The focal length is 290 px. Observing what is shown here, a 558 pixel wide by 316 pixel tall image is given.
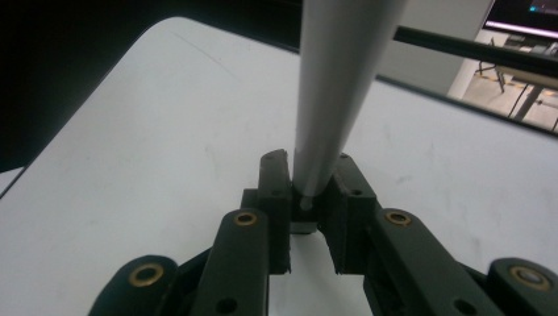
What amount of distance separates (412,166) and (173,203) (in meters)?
0.114

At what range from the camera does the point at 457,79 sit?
4.192 ft

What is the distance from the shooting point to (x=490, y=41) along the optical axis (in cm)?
122.1

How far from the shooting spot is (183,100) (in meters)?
0.176

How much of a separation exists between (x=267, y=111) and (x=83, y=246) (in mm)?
126

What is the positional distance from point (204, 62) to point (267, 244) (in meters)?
0.152

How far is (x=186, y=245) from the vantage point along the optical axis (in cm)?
13.4

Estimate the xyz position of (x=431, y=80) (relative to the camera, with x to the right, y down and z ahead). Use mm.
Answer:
(693, -349, 1294)

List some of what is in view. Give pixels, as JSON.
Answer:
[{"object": "grey marker", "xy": [336, 86]}]

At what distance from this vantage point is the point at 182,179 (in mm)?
151

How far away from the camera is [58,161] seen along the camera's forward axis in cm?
19.6

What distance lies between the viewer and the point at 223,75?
173mm

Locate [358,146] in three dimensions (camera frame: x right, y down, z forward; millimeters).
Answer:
(35, -5, 125)

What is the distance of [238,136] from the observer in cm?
15.0

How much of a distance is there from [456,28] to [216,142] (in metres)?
1.386

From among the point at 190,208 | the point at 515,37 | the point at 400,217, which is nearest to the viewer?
the point at 400,217

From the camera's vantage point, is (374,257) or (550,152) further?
(550,152)

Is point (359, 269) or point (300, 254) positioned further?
point (300, 254)
